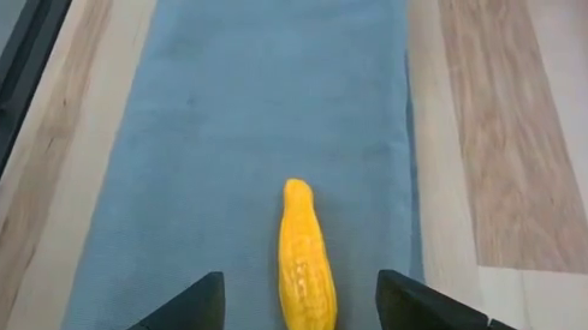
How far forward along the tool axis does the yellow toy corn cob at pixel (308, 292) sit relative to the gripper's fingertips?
0.009 metres
